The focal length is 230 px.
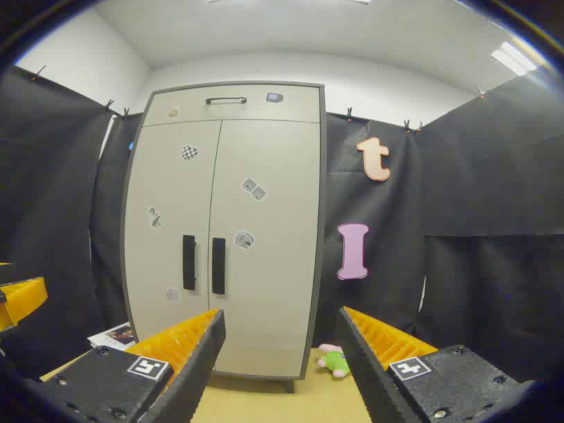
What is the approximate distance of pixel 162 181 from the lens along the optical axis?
0.507 m

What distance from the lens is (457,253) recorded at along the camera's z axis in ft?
2.712

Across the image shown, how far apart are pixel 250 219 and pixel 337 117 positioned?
101.6 cm

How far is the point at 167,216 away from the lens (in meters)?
0.499

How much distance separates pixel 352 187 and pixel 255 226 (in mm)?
751

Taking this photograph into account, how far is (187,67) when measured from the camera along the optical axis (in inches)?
48.78

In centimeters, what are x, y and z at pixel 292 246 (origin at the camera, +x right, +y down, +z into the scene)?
(2.3, 9.2, 50.3)

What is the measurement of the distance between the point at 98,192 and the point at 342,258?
1311 millimetres

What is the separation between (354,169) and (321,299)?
774 mm

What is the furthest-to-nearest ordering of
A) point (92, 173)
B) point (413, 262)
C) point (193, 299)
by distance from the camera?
1. point (413, 262)
2. point (92, 173)
3. point (193, 299)

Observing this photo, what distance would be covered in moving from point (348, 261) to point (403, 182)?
604mm

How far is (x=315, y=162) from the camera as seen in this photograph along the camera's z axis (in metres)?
0.523

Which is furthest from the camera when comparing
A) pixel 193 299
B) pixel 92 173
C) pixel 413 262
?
pixel 413 262

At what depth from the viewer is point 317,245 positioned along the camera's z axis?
0.504m

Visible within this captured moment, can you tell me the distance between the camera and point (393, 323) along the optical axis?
103.1 centimetres

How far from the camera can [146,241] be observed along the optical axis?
490 millimetres

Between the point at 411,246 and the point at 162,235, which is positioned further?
the point at 411,246

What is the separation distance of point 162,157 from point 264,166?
278mm

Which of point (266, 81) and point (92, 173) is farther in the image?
point (92, 173)

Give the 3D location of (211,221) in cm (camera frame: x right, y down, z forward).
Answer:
(-16.5, 2.6, 50.5)

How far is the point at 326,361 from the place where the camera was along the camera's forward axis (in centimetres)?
67.0

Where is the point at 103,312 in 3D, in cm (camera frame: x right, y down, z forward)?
(-97.5, 59.9, 79.2)

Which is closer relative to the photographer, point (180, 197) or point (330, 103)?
point (180, 197)
